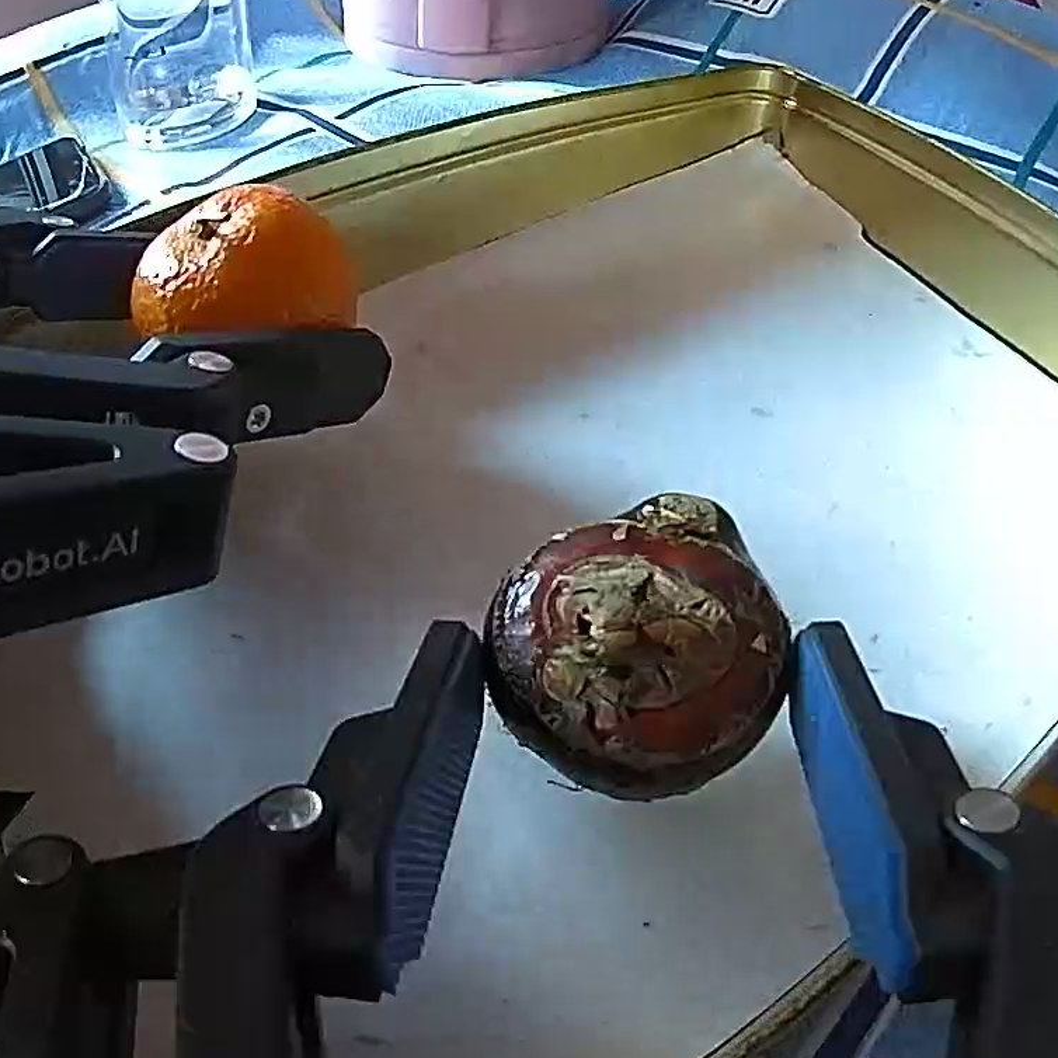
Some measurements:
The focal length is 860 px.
If the mandarin seen at x=243, y=278 were spun around to face directly toward the dark brown chestnut-like fruit seen at x=636, y=643, which side of the picture would it be facing, right or left?
right
What sign is the mandarin seen at x=243, y=278's horizontal offset from centre if leftward counts as positive, negative or positive?
positive
